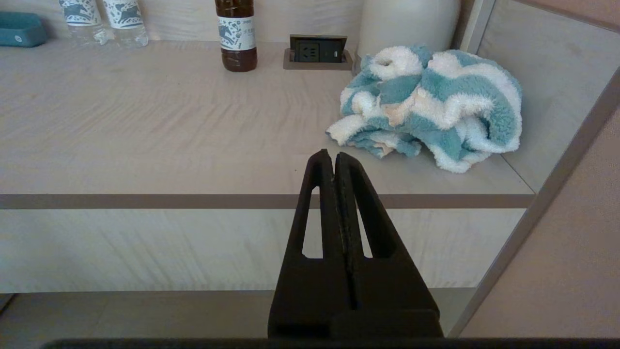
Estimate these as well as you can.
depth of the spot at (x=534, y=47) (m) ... 0.313
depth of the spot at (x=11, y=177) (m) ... 0.315
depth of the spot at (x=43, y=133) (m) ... 0.381
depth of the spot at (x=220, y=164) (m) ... 0.349
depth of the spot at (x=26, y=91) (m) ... 0.470
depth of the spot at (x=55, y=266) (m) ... 0.350
